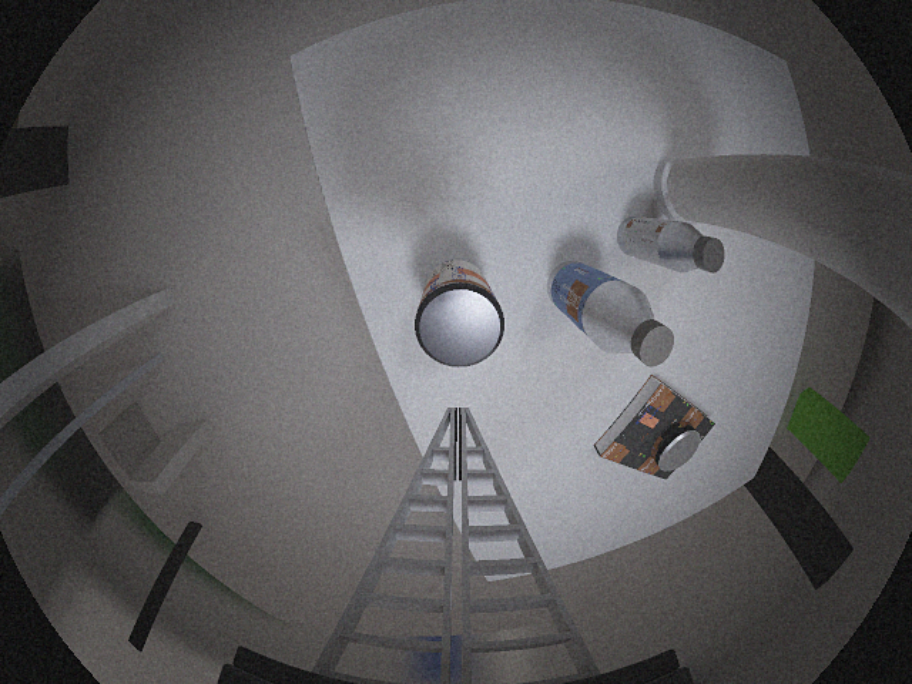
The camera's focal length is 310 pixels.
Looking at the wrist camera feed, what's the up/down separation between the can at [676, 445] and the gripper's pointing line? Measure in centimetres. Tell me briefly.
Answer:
That's 20.7 centimetres down, gripper frame.
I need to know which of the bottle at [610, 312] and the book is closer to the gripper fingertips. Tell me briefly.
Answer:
Should be the bottle.
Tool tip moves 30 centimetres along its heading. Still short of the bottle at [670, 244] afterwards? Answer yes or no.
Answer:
no
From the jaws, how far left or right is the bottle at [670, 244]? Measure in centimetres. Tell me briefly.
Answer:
About 18.7 centimetres right, I think.
